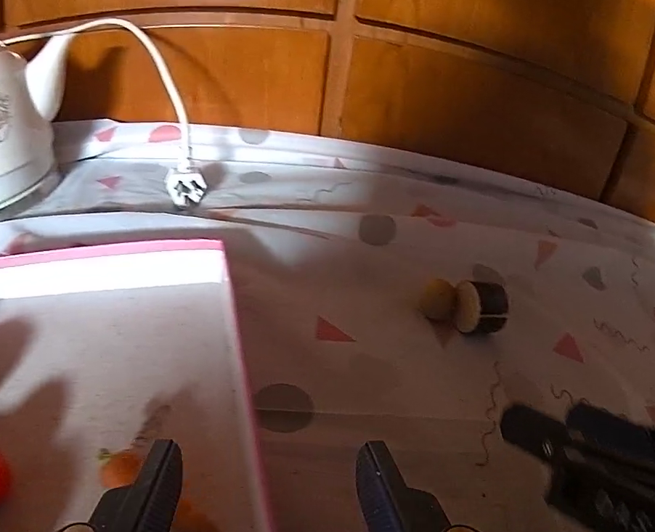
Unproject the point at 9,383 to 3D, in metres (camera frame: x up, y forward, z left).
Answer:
(-0.057, 0.184, 0.166)

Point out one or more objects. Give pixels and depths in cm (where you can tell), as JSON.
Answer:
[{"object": "carrot", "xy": [126, 472]}, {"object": "white tablecloth", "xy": [417, 407], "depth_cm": 22.8}, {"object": "shallow tray", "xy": [246, 378], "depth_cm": 18.8}]

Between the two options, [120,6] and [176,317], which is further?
[120,6]

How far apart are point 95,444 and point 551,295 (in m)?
0.355

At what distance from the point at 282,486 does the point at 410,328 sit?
141 mm

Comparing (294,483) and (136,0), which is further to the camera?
(136,0)

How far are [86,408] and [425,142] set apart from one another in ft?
1.427

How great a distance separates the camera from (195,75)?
430mm

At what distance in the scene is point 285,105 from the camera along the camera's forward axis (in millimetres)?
459

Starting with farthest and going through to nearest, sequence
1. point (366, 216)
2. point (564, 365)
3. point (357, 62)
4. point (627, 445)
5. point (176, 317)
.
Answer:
point (357, 62) > point (366, 216) > point (564, 365) > point (176, 317) > point (627, 445)

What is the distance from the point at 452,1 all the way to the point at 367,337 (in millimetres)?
364

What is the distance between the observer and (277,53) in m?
0.426

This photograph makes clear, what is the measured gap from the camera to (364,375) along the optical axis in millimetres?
239

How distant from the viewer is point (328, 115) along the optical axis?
0.471m

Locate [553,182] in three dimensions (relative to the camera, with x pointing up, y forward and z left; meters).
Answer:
(0.115, 0.516, -0.291)

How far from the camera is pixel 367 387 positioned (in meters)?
0.233

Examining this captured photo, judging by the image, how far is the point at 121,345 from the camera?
0.724ft

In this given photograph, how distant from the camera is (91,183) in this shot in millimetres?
376
